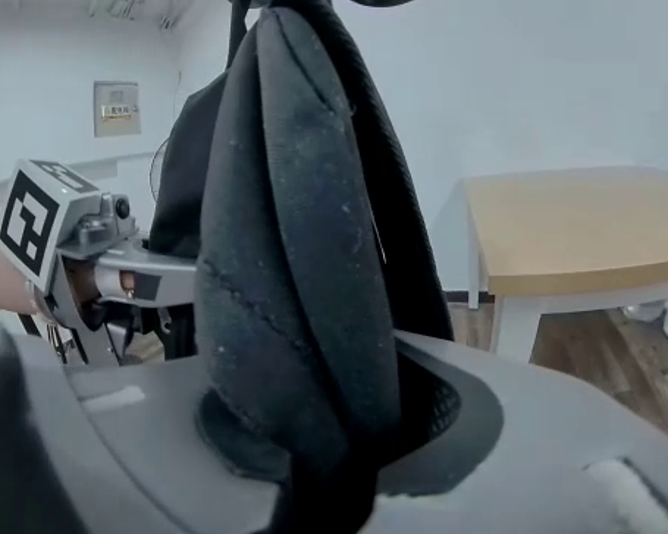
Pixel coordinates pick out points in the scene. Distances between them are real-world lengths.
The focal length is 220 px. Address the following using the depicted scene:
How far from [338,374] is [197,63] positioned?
2583 mm

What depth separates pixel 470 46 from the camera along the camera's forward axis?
0.597 metres

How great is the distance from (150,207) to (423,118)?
233.8cm

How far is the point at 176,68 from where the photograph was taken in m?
1.477

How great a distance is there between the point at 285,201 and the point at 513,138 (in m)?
1.204

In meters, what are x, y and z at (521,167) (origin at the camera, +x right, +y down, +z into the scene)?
(0.887, -0.434, 0.760)

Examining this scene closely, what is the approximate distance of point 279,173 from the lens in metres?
0.061

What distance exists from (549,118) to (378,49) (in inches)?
36.97

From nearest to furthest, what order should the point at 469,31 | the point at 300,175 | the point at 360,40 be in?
the point at 300,175, the point at 469,31, the point at 360,40

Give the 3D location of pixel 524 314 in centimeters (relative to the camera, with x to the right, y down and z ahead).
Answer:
(21.8, 6.6, 20.8)

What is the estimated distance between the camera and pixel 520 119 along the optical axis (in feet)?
2.172

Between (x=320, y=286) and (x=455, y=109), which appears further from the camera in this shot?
(x=455, y=109)

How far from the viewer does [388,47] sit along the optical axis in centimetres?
77.0

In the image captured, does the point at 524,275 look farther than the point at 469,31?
No

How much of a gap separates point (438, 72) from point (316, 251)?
1.238 metres

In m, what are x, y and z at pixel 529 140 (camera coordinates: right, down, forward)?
(0.902, -0.550, 0.684)

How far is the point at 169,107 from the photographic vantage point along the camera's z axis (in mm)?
1592

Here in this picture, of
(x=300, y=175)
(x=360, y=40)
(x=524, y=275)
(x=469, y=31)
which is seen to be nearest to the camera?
(x=300, y=175)

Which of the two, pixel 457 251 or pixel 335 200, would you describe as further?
pixel 457 251

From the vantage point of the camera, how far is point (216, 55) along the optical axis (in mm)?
1226

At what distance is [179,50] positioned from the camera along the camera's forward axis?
136.7cm

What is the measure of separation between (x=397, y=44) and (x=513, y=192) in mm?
979

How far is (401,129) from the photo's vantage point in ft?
3.128
